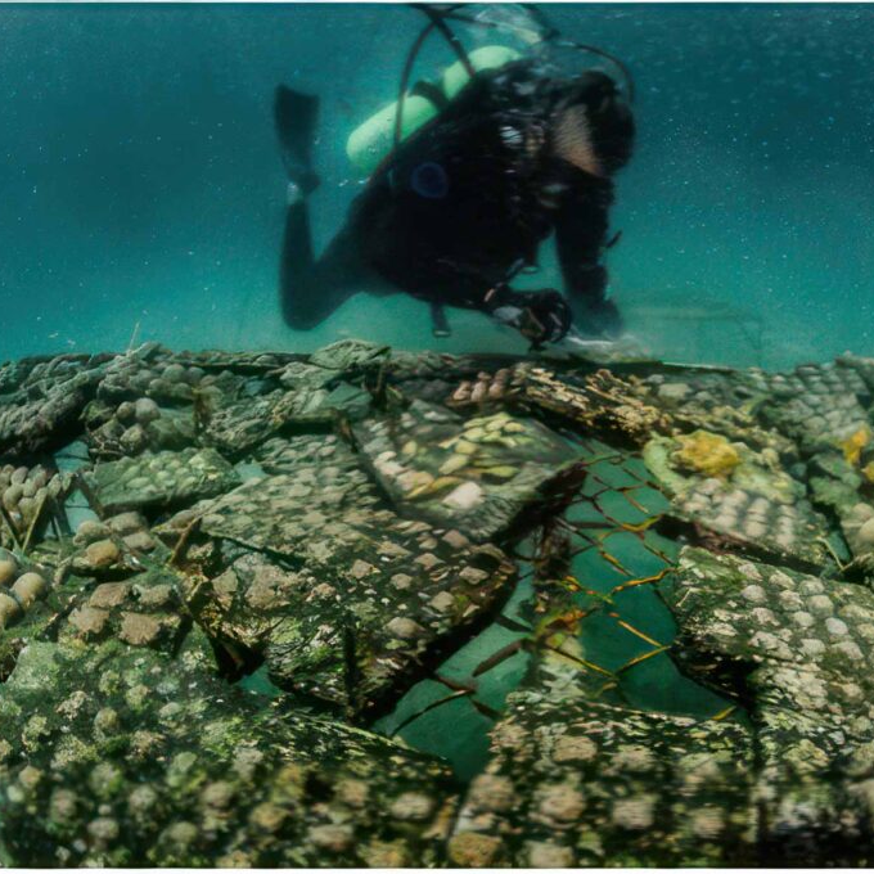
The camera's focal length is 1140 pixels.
<question>What's the 3D distance the black diving glove located at (532, 314) to the surface at (332, 26), in centimeters? Tell me briefly.</question>
<answer>About 77 centimeters apart.</answer>
<question>How far back from the lens is the black wetsuit, in centimeters? Answer in a sentence.</question>
<answer>I'd say 249 centimeters.</answer>
<question>How long would a straight line from the surface at (643, 740) to the black swim fin located at (297, 134) be, in centimeters? Tell me briefly.</question>
<answer>Roughly 149 centimeters in a straight line.</answer>
<question>Report the depth value at the black swim fin. Report lengths in centimeters. Answer in a sentence.</question>
<answer>That's 250 centimeters.</answer>
<question>From the camera's point of view, is the black diving glove located at (532, 314) more than 600 centimeters away?</question>
<answer>no</answer>
